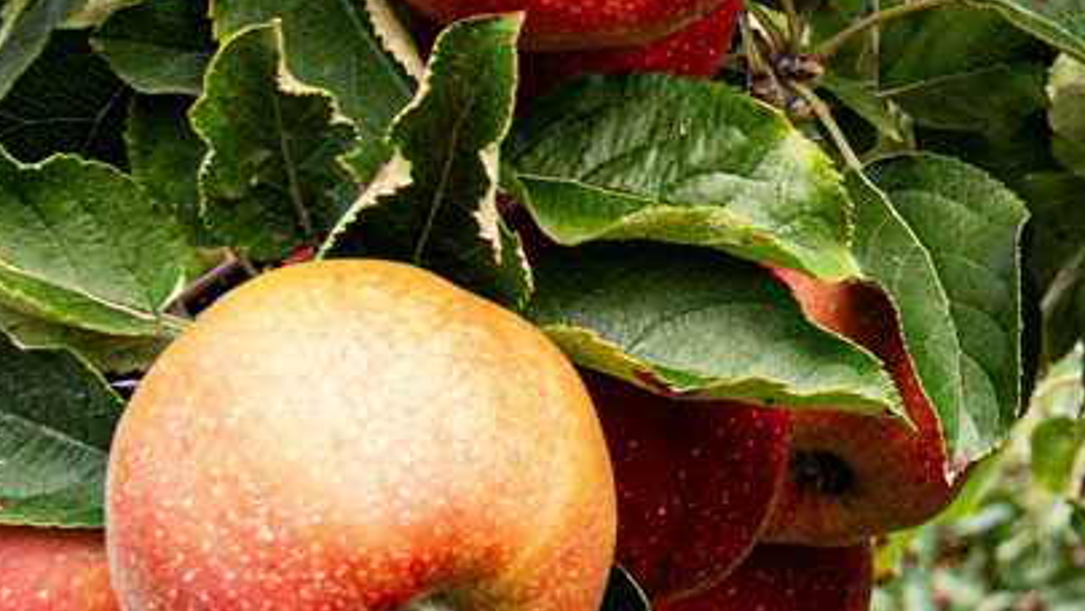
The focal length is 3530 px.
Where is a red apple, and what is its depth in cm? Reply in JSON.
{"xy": [360, 513], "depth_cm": 49.7}
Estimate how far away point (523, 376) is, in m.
0.518
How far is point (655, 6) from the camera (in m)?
0.556
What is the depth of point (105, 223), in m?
0.559
